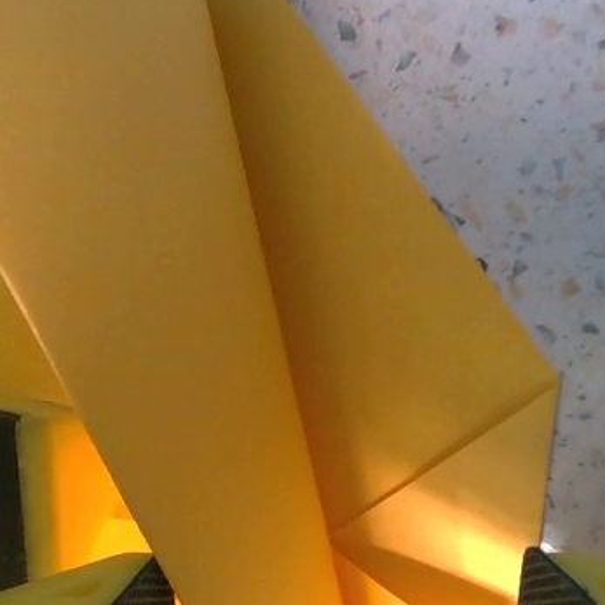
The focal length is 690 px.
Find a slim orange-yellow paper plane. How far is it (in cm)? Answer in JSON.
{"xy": [305, 387], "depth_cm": 12.4}
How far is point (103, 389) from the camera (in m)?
0.084
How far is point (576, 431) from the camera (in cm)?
9.4
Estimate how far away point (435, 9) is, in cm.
9.8
